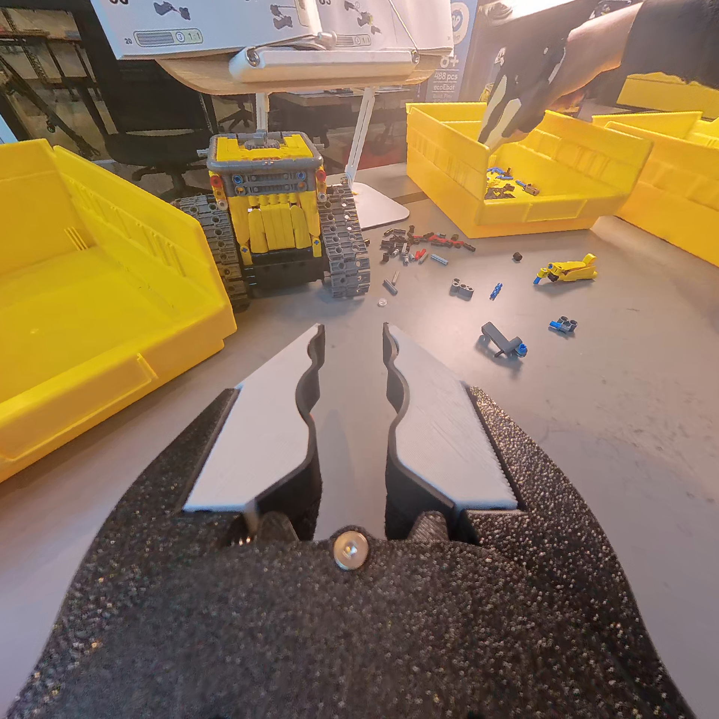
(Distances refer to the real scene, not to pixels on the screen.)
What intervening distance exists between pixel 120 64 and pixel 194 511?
2.392m

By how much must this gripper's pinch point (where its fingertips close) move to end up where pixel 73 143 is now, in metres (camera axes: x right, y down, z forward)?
(-2.544, -1.907, 2.532)

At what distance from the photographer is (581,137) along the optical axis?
0.425m

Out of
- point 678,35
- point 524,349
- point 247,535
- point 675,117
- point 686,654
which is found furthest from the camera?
point 675,117

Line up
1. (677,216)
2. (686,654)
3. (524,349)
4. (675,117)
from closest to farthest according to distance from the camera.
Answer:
(686,654), (524,349), (677,216), (675,117)

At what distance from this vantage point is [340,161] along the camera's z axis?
2355mm

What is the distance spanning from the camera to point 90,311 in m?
0.276

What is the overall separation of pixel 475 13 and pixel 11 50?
14.855ft

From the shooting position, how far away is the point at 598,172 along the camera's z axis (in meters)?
0.406

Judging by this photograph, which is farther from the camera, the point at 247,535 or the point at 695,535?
the point at 695,535

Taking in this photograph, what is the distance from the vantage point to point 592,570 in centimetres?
5.3

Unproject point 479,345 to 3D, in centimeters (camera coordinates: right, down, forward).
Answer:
(10.4, -1.2, 26.2)

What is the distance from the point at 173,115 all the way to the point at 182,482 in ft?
7.824

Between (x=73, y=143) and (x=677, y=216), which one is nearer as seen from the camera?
(x=677, y=216)

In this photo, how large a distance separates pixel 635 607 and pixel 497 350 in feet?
0.736

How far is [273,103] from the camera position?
166.9 cm

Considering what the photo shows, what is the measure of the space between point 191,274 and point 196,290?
0.039 feet

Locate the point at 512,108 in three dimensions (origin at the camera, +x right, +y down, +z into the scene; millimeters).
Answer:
(207, -339, 407)

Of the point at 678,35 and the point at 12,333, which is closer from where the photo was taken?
the point at 12,333

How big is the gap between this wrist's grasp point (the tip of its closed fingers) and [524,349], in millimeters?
158

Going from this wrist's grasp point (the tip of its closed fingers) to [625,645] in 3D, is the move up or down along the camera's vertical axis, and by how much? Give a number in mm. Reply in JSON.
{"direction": "down", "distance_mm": 57}

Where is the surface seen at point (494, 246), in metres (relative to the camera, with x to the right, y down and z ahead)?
(0.173, -0.144, 0.385)

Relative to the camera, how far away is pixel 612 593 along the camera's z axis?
0.165ft

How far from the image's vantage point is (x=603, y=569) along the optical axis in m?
0.053

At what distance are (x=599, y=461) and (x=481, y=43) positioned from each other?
650 mm

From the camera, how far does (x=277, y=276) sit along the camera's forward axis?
288mm

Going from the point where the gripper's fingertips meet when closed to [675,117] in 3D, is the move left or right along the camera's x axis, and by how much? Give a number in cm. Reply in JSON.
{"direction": "right", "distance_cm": 49.7}
